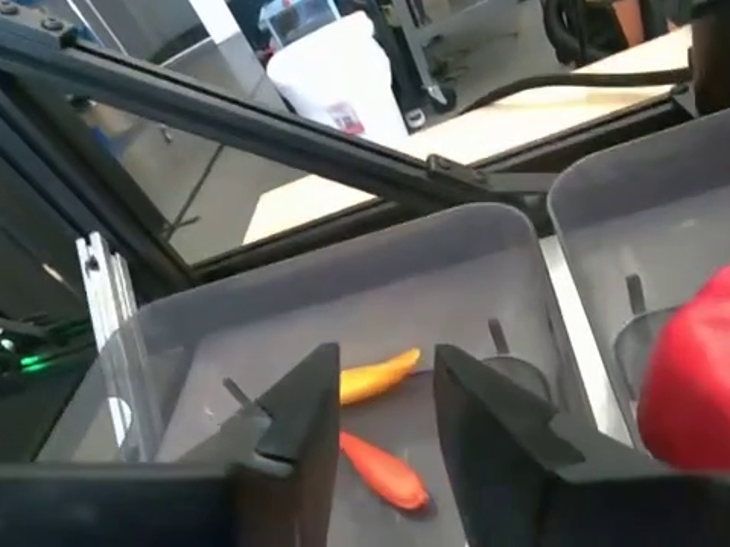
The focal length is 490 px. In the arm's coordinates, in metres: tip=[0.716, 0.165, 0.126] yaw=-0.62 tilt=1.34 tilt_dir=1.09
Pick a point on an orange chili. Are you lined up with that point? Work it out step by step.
Orange chili: at (379, 377)
Where the gripper would land, going straight down: below the image
Offset right in the image ≈ -0.041 m
Offset up in the image ≈ 0.082 m
Image right, in the arm's axes = (cos(yaw), sin(yaw)) = (cos(-0.62), sin(-0.62)) = (0.814, -0.581)
Image up, in the arm's axes = (-sin(yaw), cos(yaw)) = (0.581, 0.814)
Move = offset right · image right + offset up · image up = -0.041 · (0.814, -0.581) + 0.082 · (0.581, 0.814) = (0.014, 0.091) m
New position = tip + move = (0.716, 0.165) + (0.014, 0.091) = (0.730, 0.256) m
Length of the move = √(0.014² + 0.091²) = 0.092 m
Lined up (within 0.02 m)? 0.092 ≥ 0.02, so no
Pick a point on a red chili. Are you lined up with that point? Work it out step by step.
Red chili: at (387, 471)
Where the gripper would land, going straight down: below the image
Offset right in the image ≈ -0.044 m
Offset up in the image ≈ 0.037 m
Image right, in the arm's axes = (cos(yaw), sin(yaw)) = (cos(-0.62), sin(-0.62)) = (0.814, -0.581)
Image up, in the arm's axes = (-sin(yaw), cos(yaw)) = (0.581, 0.814)
Move = offset right · image right + offset up · image up = -0.044 · (0.814, -0.581) + 0.037 · (0.581, 0.814) = (-0.014, 0.056) m
New position = tip + move = (0.716, 0.165) + (-0.014, 0.056) = (0.702, 0.221) m
Length of the move = √((-0.014)² + 0.056²) = 0.058 m
Lined up (within 0.02 m)? 0.058 ≥ 0.02, so no
